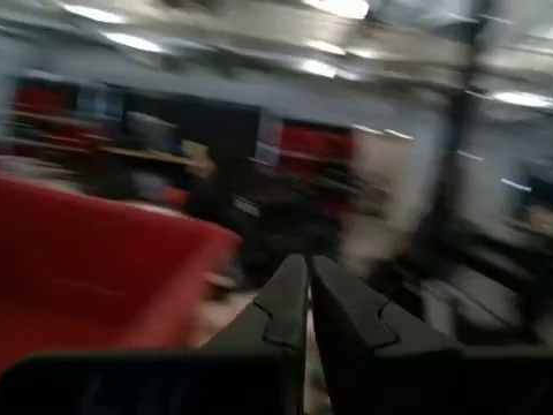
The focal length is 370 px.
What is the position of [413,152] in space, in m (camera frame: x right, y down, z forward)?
(1.781, -0.713, 4.871)

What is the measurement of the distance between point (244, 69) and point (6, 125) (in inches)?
120.76

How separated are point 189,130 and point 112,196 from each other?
2.91m

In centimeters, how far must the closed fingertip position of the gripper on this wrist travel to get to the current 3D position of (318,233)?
57.0

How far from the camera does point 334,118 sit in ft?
16.57

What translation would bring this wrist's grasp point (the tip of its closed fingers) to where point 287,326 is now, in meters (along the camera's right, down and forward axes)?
(-0.008, 0.000, -0.045)

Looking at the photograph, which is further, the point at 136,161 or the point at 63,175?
the point at 136,161

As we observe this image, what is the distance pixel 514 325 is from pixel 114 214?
88.1cm

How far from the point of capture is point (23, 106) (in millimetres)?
4634

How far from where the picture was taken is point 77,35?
495.2cm

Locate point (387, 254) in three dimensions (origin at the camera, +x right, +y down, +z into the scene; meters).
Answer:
(0.723, 0.305, 2.425)

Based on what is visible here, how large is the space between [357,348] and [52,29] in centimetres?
615.0

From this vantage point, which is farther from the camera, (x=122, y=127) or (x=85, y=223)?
(x=122, y=127)

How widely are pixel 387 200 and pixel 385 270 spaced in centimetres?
270.3

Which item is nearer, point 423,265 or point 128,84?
point 423,265

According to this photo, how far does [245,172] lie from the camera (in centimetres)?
212.8

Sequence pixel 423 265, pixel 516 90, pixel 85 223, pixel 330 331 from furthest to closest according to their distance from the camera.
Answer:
pixel 516 90 > pixel 423 265 > pixel 85 223 > pixel 330 331

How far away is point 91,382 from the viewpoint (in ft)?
0.12

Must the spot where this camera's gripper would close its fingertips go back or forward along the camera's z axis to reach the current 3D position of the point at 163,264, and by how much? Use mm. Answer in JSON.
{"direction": "forward", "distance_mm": 509}

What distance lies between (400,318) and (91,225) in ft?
2.06

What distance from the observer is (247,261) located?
709mm

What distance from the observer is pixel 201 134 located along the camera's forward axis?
497.2 centimetres

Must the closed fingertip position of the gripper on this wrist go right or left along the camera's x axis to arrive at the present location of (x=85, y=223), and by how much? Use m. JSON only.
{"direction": "left", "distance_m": 0.320}

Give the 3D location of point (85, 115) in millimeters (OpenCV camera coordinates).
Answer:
(-2467, -1183, 4796)

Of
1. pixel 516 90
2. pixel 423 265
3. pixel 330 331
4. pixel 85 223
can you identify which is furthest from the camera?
pixel 516 90

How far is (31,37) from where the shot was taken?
4864 mm

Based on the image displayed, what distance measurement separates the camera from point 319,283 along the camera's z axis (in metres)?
0.09
